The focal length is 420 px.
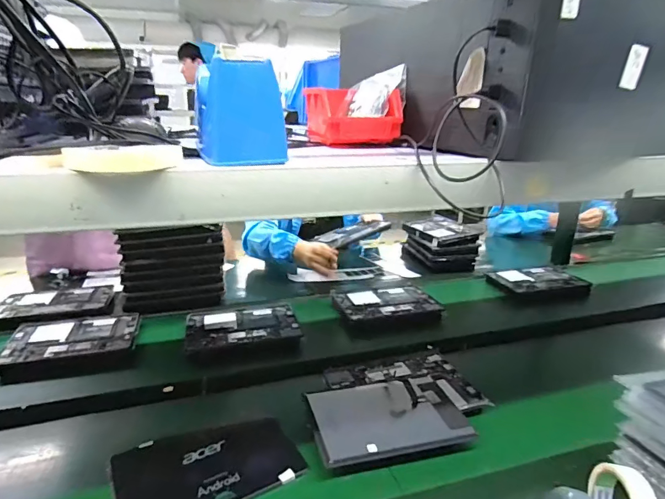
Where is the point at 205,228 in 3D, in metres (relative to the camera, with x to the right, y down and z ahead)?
(-0.321, -0.052, 1.043)

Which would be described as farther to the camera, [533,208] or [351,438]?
[533,208]

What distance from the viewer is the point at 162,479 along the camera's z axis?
58.2 cm

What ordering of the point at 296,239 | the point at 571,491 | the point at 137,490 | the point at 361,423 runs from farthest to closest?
the point at 296,239 > the point at 361,423 > the point at 137,490 > the point at 571,491

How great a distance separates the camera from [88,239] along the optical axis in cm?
122.4

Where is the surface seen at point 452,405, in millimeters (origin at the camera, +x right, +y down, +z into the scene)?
(203, 266, 724)

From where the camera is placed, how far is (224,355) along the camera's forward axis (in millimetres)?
861

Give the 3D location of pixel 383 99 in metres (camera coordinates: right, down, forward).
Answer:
(0.070, -0.205, 0.580)

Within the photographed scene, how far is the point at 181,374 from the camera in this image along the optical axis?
0.833m

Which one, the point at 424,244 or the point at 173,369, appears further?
the point at 424,244

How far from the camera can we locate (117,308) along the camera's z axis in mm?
1046

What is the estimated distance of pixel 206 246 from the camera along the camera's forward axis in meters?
1.062

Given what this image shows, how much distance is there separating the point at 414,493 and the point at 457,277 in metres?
0.865

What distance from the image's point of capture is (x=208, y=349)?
858 millimetres

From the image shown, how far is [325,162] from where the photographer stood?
43.5 centimetres

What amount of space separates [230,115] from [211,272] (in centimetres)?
78.8

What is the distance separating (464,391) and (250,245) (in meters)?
0.821

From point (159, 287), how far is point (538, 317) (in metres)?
1.122

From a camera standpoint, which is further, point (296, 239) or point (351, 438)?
point (296, 239)

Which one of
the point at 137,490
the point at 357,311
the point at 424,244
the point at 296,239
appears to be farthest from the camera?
the point at 424,244

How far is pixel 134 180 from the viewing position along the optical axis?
34.0 centimetres

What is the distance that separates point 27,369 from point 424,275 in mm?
1048

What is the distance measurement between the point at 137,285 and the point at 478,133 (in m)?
0.907
